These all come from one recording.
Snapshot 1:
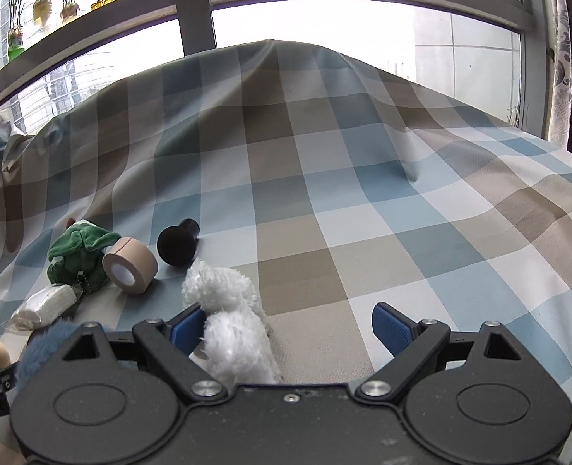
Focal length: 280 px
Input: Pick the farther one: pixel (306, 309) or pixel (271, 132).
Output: pixel (271, 132)
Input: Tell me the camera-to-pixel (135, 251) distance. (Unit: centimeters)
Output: 22.1 cm
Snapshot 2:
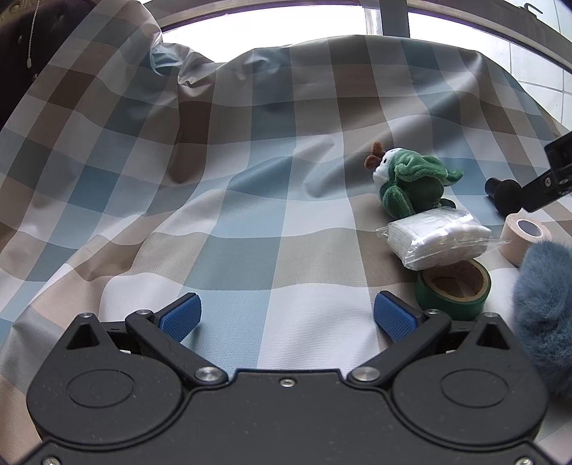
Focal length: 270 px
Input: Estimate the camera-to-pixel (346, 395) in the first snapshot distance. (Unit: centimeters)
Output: 5.3 cm
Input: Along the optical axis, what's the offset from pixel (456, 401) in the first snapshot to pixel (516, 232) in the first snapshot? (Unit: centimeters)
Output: 16.6 cm
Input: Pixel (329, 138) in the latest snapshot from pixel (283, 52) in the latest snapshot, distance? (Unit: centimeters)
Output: 17.3 cm
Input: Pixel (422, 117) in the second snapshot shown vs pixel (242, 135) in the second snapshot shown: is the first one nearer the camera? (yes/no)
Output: yes
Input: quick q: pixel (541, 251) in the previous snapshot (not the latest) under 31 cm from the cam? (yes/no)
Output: yes
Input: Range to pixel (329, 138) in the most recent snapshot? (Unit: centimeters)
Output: 33.1 cm
